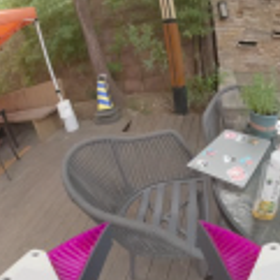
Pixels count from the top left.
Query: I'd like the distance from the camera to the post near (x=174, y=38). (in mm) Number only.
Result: 2605
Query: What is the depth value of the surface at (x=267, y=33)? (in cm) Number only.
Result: 262
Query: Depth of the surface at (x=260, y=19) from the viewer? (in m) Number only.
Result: 2.54
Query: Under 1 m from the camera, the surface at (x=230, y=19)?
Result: no
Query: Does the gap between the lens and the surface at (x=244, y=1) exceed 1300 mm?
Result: yes
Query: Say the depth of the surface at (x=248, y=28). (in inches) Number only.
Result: 107
